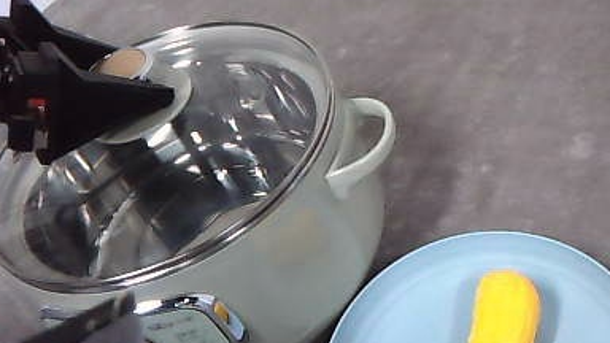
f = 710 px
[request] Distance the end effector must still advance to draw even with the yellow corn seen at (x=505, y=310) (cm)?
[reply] Depth-wise, along the approach, the yellow corn seen at (x=505, y=310) lies in front of the fingers by 25.4 centimetres.
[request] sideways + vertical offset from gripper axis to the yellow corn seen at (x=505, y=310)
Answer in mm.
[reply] In the gripper's frame, pointing the fingers straight at the yellow corn seen at (x=505, y=310) calls for a shift of 68 millimetres to the right and 159 millimetres down.
